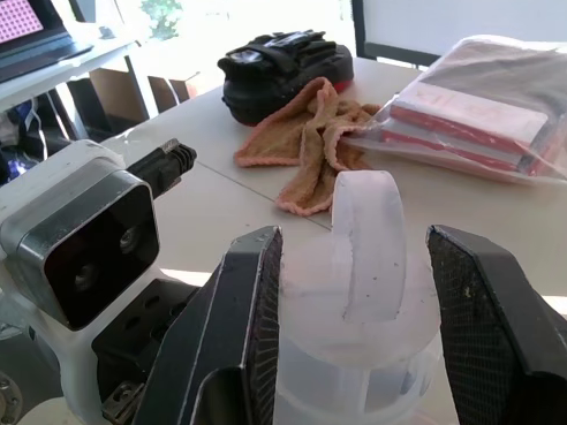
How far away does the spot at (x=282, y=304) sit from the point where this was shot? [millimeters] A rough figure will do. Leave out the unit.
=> 105
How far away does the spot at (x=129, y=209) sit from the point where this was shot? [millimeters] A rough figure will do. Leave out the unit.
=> 138
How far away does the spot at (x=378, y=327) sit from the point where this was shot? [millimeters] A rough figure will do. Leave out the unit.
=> 99
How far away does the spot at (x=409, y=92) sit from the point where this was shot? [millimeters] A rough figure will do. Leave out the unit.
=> 528
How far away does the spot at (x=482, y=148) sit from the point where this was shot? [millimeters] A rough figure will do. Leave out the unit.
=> 462
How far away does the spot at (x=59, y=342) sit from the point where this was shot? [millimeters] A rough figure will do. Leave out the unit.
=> 149
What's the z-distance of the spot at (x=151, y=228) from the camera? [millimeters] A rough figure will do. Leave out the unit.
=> 152
